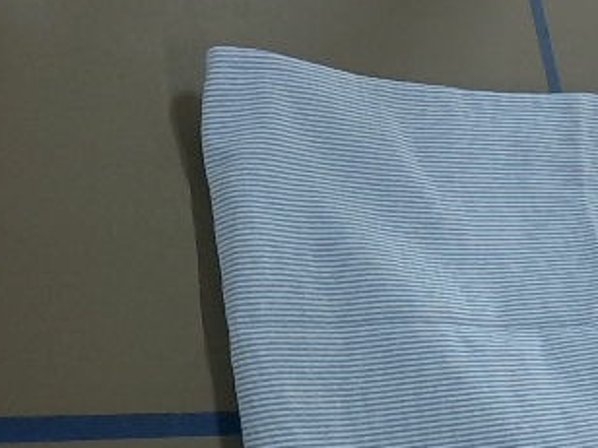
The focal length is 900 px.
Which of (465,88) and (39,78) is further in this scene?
(465,88)

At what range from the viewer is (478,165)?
49.4cm

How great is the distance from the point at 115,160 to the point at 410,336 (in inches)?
6.31

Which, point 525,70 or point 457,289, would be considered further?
point 525,70

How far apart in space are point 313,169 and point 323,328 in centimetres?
8.2

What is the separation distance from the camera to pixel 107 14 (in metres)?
0.428

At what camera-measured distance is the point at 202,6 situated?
45.5 centimetres

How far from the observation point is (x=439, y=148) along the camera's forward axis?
488 millimetres

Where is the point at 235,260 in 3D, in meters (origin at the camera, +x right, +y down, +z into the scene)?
(-0.028, 0.017, 0.404)

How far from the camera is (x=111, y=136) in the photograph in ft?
1.330

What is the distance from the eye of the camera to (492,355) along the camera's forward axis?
0.449m

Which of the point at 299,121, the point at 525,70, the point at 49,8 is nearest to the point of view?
the point at 49,8

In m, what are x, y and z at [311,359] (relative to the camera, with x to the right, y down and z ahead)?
(0.006, 0.061, 0.402)

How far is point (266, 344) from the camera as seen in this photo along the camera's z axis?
0.395m

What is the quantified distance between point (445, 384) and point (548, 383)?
0.065 m

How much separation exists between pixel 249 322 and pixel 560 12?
320 mm

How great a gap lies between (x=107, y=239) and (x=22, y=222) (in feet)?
0.116

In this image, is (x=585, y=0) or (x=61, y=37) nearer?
(x=61, y=37)

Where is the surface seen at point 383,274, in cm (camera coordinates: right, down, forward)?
(4.1, 2.5, 43.8)

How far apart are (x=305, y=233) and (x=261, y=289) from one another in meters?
0.039

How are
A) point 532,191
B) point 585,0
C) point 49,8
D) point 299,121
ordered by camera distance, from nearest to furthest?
point 49,8
point 299,121
point 532,191
point 585,0

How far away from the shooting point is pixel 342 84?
0.475 m

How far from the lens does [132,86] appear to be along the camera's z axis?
1.377 feet
